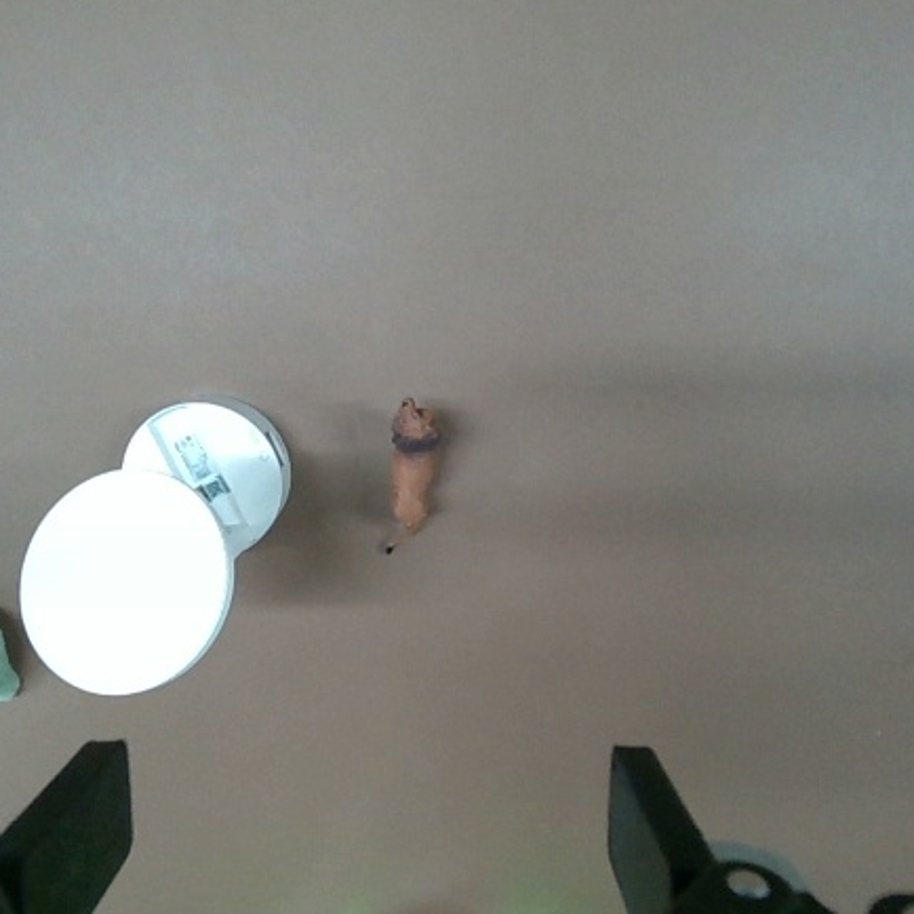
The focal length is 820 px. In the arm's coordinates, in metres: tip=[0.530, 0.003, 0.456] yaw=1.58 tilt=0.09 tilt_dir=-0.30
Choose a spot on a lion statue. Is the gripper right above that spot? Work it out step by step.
Lion statue: at (413, 462)
Where the gripper would land: (425, 472)
Gap right in the picture ~ -0.007 m
Gap up in the picture ~ 0.008 m
Picture right, in the arm's axes = (cos(yaw), sin(yaw)) = (cos(1.58), sin(1.58)) = (-0.009, 1.000)
Picture up, in the arm's axes = (-sin(yaw), cos(yaw)) = (-1.000, -0.009)
Move = gap right * picture right + gap up * picture up = -0.007 * (-0.009, 1.000) + 0.008 * (-1.000, -0.009) = (-0.008, -0.007) m
Goal = tip + move = (0.530, 0.003) + (-0.008, -0.007) = (0.522, -0.004) m
Distance to move = sqrt((-0.008)**2 + (-0.007)**2) = 0.011 m
Lined up (within 0.02 m)? 0.011 < 0.02, so yes
